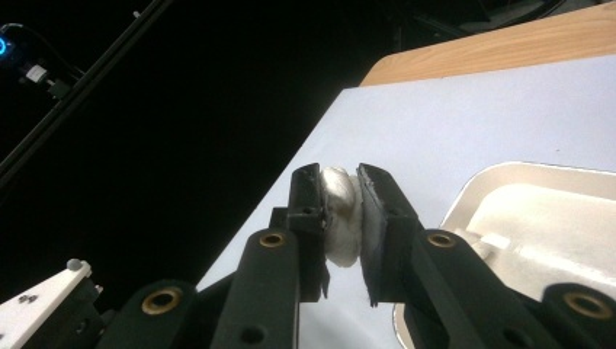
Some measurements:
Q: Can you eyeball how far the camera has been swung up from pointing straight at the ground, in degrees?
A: 61
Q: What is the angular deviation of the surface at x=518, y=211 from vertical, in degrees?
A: 89
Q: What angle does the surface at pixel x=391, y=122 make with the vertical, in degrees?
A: 90
